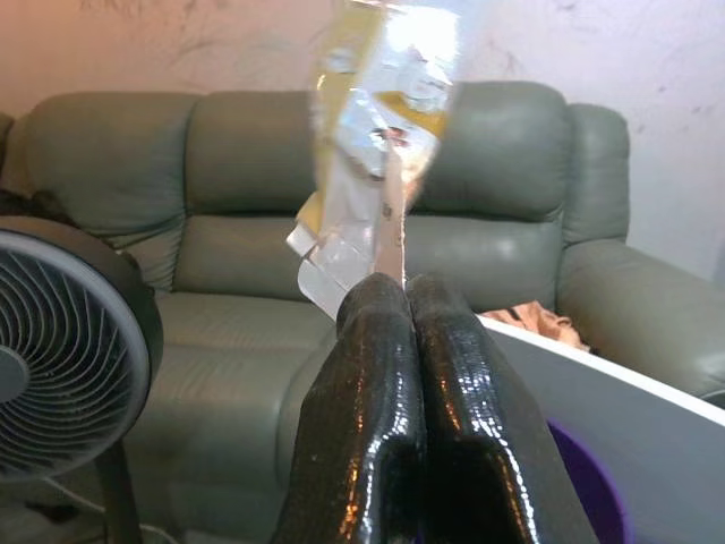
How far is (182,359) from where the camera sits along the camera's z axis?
35.25 inches

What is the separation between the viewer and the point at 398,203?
0.481ft

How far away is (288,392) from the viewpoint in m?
0.801

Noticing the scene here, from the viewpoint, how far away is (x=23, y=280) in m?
0.405

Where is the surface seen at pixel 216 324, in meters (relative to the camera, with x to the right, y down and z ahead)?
(-0.326, 0.130, 1.040)

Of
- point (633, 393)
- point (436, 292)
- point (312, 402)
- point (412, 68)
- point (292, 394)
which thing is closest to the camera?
point (312, 402)

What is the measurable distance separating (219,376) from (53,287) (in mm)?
468

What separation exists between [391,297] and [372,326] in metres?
0.013

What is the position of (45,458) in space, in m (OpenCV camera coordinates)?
(-0.313, 0.190, 0.457)

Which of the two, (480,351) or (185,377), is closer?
(480,351)

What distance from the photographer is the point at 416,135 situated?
6.07 inches

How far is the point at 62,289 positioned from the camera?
0.411m

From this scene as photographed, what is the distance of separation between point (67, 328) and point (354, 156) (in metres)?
0.389

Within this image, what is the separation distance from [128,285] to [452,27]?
0.419 metres

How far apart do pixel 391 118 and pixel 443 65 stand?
0.96 inches

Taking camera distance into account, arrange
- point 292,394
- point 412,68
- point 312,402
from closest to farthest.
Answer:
point 312,402 < point 412,68 < point 292,394

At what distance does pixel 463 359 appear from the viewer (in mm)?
64

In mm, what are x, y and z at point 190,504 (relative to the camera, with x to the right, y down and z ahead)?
(-312, 437, 840)

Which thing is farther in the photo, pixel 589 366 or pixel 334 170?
pixel 589 366

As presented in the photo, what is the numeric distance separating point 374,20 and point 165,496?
92.4 centimetres

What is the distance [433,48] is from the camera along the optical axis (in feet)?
0.498

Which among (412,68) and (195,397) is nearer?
(412,68)

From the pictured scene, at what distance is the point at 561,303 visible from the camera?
1.030 meters
